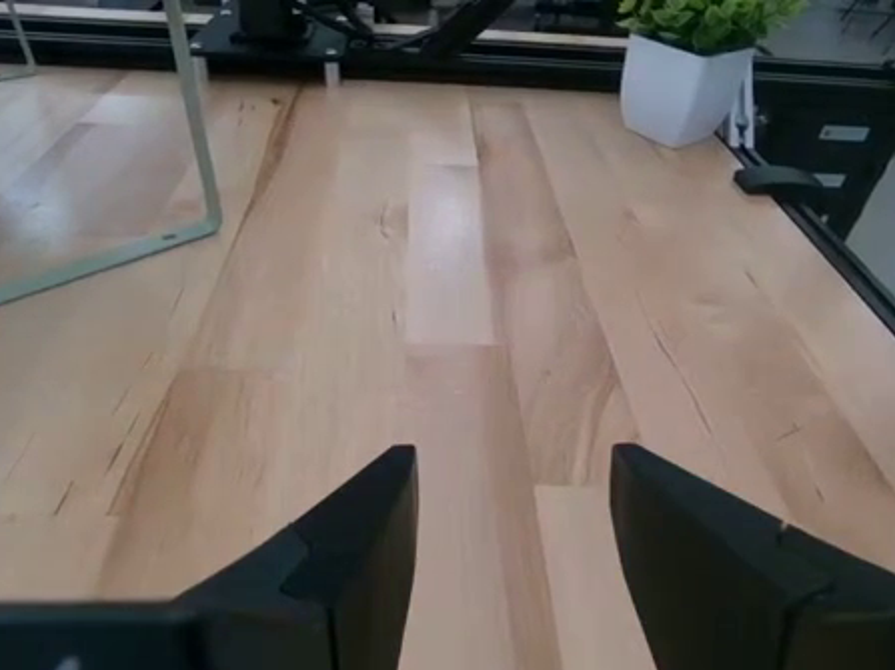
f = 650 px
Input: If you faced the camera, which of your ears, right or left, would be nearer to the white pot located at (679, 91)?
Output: left
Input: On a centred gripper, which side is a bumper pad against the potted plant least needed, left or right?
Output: left
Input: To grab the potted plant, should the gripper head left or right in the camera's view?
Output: right
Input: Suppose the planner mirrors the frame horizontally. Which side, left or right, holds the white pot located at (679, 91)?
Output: left
